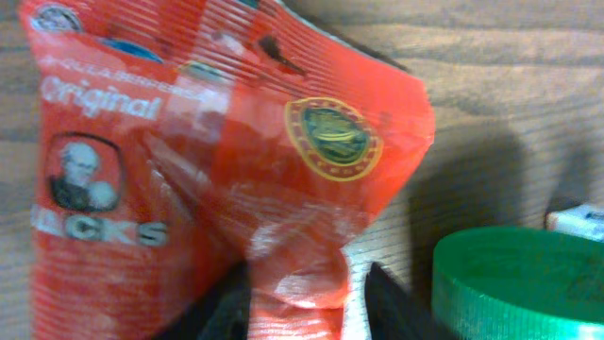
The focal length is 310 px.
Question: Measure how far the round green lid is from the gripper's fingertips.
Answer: 0.063 m

